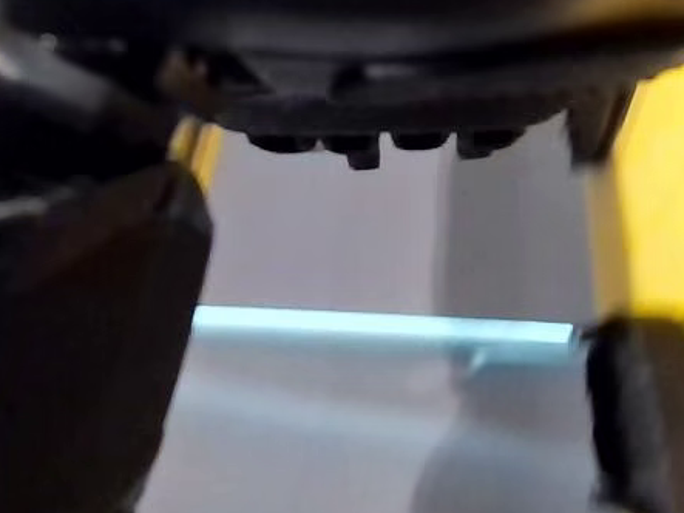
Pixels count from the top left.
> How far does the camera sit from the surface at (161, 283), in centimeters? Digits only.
6.7
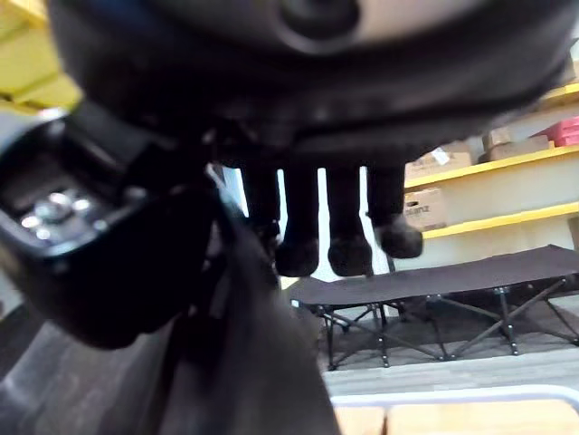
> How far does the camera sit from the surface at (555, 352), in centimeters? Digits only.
120.0
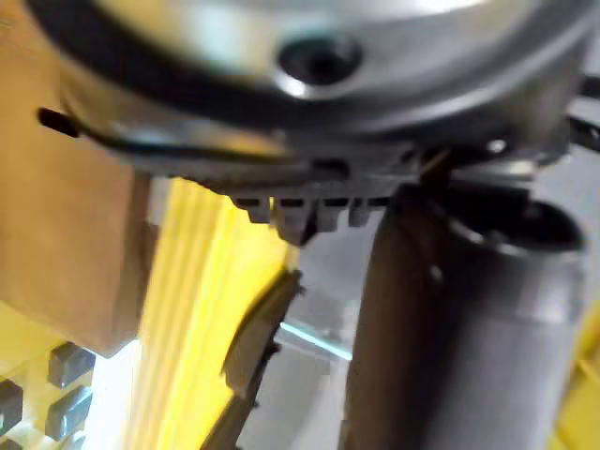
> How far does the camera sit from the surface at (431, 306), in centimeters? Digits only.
5.1
